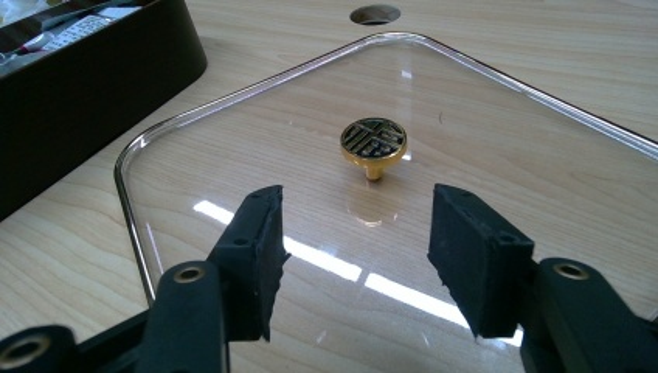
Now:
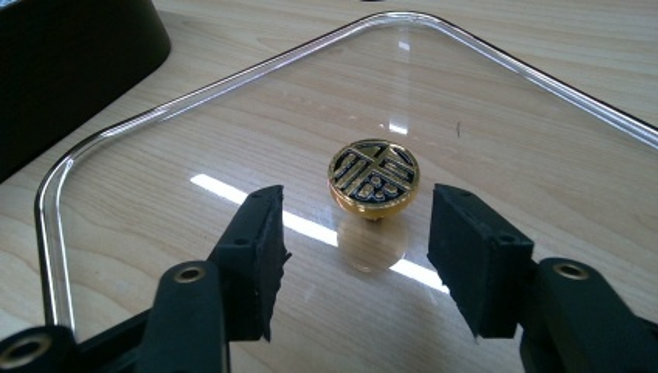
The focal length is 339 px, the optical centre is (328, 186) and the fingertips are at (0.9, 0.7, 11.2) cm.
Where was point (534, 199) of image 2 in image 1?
[497, 164]
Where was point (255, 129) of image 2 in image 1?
[279, 121]
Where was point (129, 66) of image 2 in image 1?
[177, 76]
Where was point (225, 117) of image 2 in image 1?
[255, 113]
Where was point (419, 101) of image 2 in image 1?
[410, 99]
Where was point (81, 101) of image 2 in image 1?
[141, 103]
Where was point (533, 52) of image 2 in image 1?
[502, 61]
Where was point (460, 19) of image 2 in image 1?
[444, 38]
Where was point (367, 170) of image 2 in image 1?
[368, 137]
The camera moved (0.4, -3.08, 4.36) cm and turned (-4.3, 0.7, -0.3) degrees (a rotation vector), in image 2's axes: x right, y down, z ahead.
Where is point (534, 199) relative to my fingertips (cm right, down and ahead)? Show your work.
Match in image 1: (497, 164)
Lens distortion: small
With the camera's turn undone = (497, 164) rotated by (4.3, -0.7, 0.3) degrees = (493, 139)
Parallax in y = 139 − 199 = -60 px
Pixels from centre = 139 − 186 = -47 px
Depth = (focal length × move down − pixels from centre × move ahead) ÷ parallax = (339 × (-3.08) − (-47) × 4.36) ÷ (-60) = (-1044.12 − (-204.92)) ÷ (-60) = -839.2 ÷ (-60) = 14.0 cm
Right of the camera = (x − centre x) × depth ÷ focal length = (534 − 328) × 14.0 ÷ 339 = 8.5 cm
Down from the camera = (y − centre y) × depth ÷ focal length = (199 − 186) × 14.0 ÷ 339 = 0.5 cm
Offset = (right, down, depth) − fingertips = (8.5, 0.5, 14.0) − (0.9, 0.7, 11.2) = (7.6, -0.2, 2.8) cm
Would closing now pinch that exact spot? no
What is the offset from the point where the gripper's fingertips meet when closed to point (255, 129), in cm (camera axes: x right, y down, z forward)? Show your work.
Match in image 1: (279, 121)
Lens distortion: small
With the camera's turn undone = (279, 121) rotated by (4.3, -0.7, 0.3) degrees = (274, 94)
Parallax in y = 94 − 129 = -35 px
Pixels from centre = 94 − 186 = -92 px
Depth = (focal length × move down − pixels from centre × move ahead) ÷ parallax = (339 × (-3.08) − (-92) × 4.36) ÷ (-35) = (-1044.12 − (-401.12)) ÷ (-35) = -643 ÷ (-35) = 18.4 cm
Right of the camera = (x − centre x) × depth ÷ focal length = (255 − 328) × 18.4 ÷ 339 = -4.0 cm
Down from the camera = (y − centre y) × depth ÷ focal length = (129 − 186) × 18.4 ÷ 339 = -3.1 cm
Offset = (right, down, depth) − fingertips = (-4.0, -3.1, 18.4) − (0.9, 0.7, 11.2) = (-4.9, -3.8, 7.2) cm
Would closing now pinch that exact spot? no
